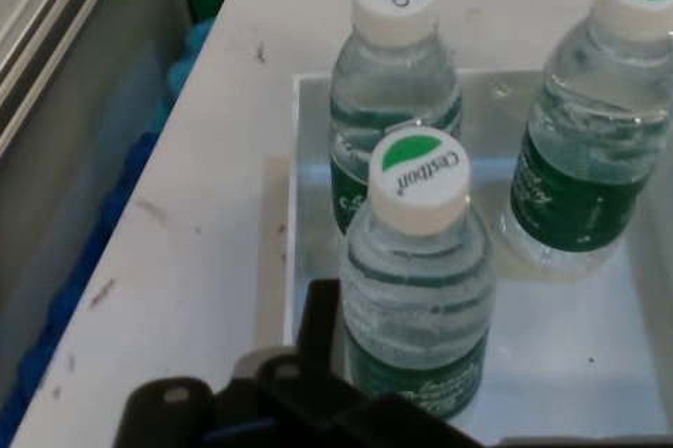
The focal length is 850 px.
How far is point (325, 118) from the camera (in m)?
0.462
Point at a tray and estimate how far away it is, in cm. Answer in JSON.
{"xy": [612, 352], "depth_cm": 42.8}
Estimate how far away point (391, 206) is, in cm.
26.8
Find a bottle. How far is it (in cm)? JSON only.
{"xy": [417, 274], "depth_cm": 29.1}
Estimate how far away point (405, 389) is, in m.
0.338
